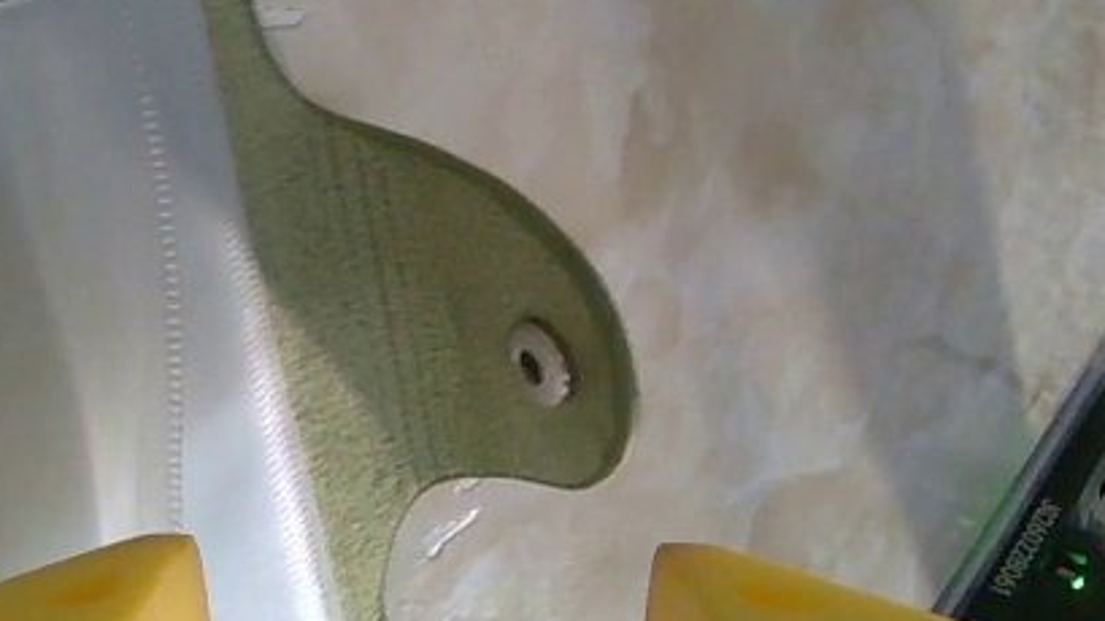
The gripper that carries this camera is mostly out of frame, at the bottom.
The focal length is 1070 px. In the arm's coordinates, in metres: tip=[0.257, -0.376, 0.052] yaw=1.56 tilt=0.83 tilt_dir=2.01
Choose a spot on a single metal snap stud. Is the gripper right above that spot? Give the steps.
Single metal snap stud: pixel (541, 363)
Where the gripper would land: (242, 502)
Error right in the image ≈ 0.024 m
Error up in the image ≈ 0.015 m
Image right, in the arm's axes = (cos(yaw), sin(yaw)) = (cos(1.56), sin(1.56)) = (0.011, 1.000)
Image up, in the arm's axes = (-sin(yaw), cos(yaw)) = (-1.000, 0.011)
Move = error right · image right + error up · image up = 0.024 · (0.011, 1.000) + 0.015 · (-1.000, 0.011) = (-0.015, 0.024) m
Goal = tip + move = (0.257, -0.376) + (-0.015, 0.024) = (0.242, -0.352) m
Distance to move = √((-0.015)² + 0.024²) = 0.028 m
Lined up (within 0.02 m)? 0.028 ≥ 0.02, so no
